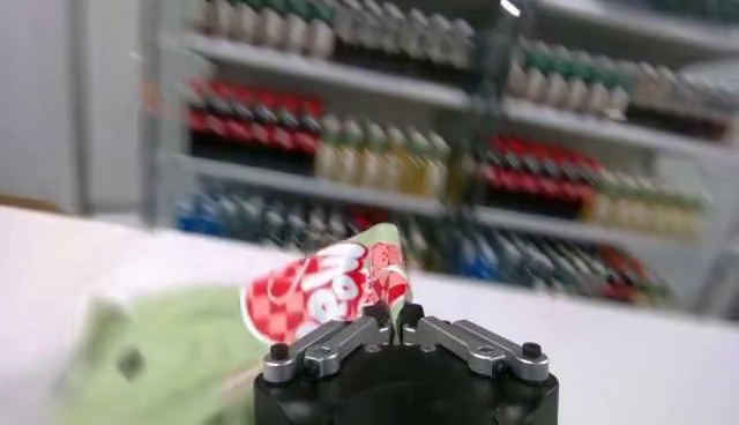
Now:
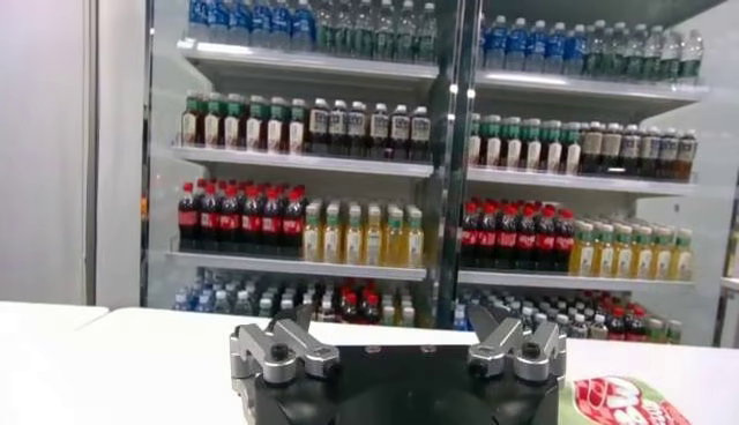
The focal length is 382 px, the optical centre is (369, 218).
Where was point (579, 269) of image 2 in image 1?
[595, 222]
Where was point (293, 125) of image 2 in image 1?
[320, 26]
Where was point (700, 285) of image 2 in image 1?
[703, 248]
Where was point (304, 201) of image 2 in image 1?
[322, 117]
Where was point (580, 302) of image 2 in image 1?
[586, 252]
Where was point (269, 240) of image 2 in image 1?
[281, 155]
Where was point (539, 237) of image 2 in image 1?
[564, 187]
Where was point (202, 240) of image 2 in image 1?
[208, 146]
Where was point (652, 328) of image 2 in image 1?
[650, 285]
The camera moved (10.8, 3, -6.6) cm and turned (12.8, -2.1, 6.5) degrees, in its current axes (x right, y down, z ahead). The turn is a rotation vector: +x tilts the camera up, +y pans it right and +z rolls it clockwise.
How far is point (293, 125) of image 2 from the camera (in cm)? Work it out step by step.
Same point in image 1: (320, 26)
Lens distortion: small
Without the rotation = (320, 26) rotated by (-12.8, 2.1, -6.5) degrees = (322, 129)
Disparity in x = 322 - 293 = 29 px
Pixels from centre = 322 - 369 = -47 px
Depth = (focal length * move right - pixels from centre * move ahead) / disparity = (382 * 10.8 - (-47) * (-6.6)) / 29 = (4125.6 - 310.2) / 29 = 3815.4 / 29 = 131.6 cm
